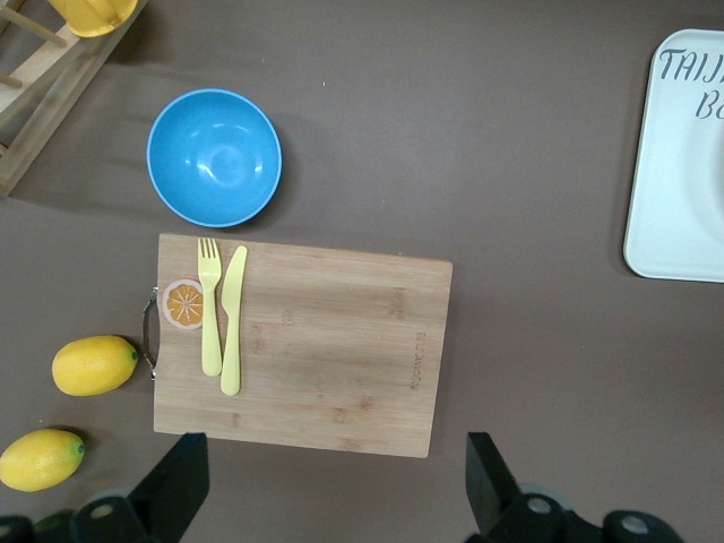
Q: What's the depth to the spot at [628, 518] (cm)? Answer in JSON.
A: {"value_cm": 9.7}
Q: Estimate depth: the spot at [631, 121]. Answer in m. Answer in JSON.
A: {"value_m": 0.482}
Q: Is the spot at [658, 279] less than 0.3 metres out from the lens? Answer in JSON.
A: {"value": false}
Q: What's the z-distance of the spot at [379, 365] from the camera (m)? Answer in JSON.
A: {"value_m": 0.505}
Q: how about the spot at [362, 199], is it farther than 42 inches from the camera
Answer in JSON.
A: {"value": false}
